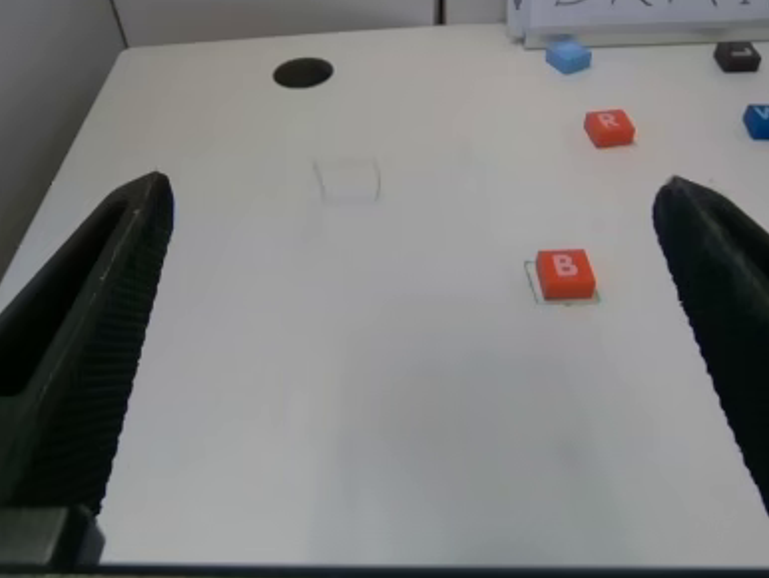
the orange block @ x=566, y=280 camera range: 39.4 cm
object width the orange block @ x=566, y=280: 3.3 cm
